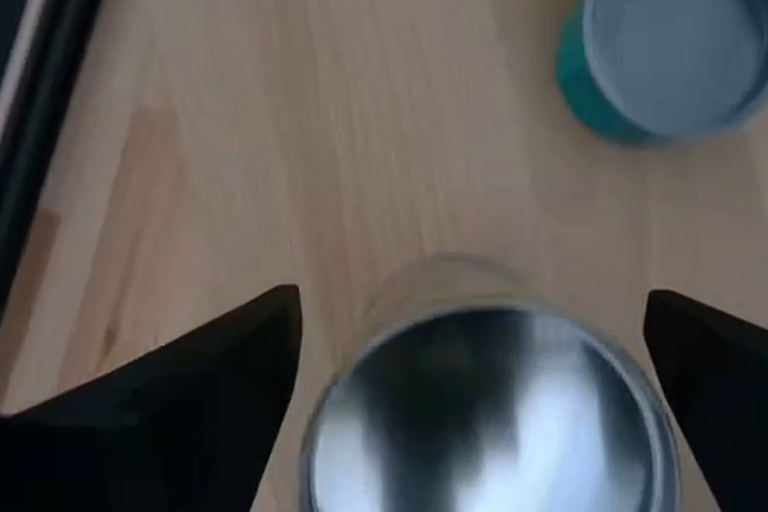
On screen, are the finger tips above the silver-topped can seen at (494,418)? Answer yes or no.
Yes

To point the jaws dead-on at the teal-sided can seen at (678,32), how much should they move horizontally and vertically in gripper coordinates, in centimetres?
6.5 right, 5.4 up

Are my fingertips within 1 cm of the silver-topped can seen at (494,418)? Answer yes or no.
No

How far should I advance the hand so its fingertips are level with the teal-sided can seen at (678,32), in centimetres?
8.2

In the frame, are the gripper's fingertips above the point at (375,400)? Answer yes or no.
Yes

